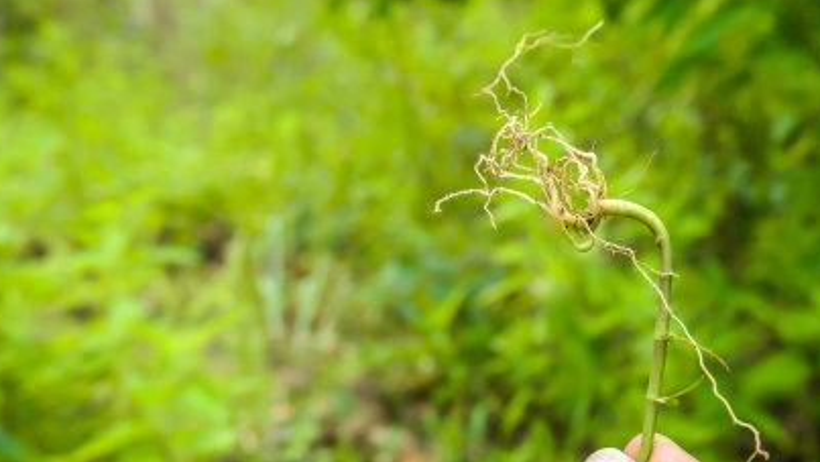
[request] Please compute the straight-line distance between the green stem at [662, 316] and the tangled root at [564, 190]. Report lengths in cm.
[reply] Around 3.2cm, point to point.
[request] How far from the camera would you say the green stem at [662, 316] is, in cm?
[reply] It's about 12.4cm away.
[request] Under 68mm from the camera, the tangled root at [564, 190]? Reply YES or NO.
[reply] NO
